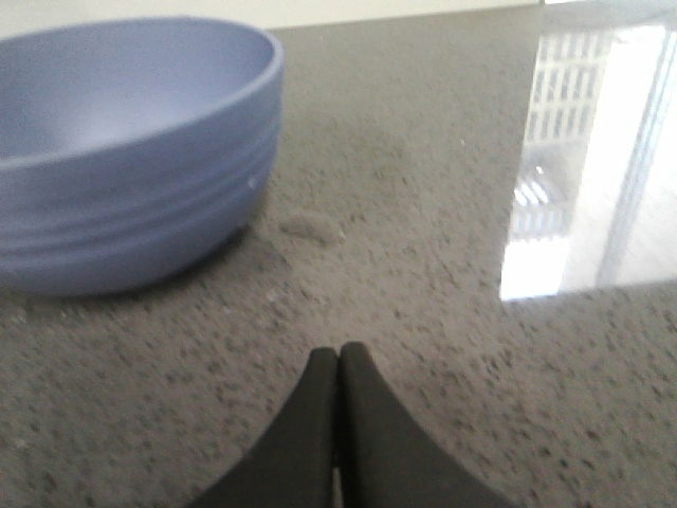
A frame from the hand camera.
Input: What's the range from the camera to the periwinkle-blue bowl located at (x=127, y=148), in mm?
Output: 136 millimetres.
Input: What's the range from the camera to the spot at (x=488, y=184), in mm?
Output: 253 millimetres.
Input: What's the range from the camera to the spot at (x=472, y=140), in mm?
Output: 292 millimetres.
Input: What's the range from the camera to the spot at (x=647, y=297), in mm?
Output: 185 millimetres.
